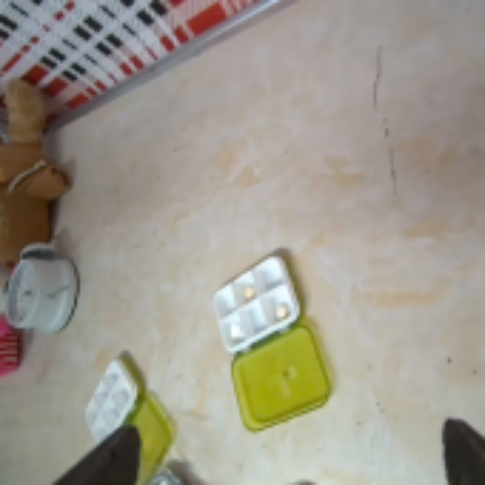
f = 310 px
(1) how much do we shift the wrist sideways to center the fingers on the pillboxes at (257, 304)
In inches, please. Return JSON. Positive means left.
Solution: {"left_in": 1.2}
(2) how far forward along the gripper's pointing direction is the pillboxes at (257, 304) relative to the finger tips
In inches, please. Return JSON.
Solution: {"answer_in": 8.0}
